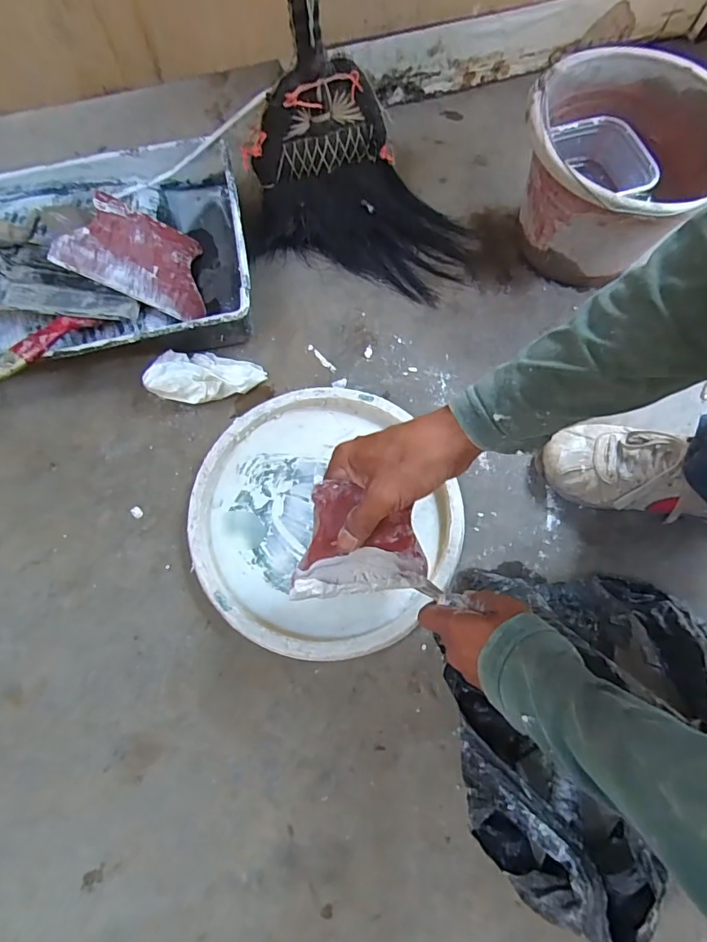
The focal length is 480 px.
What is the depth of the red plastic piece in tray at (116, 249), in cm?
58.7
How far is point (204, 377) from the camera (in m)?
0.560
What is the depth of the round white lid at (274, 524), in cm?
53.1
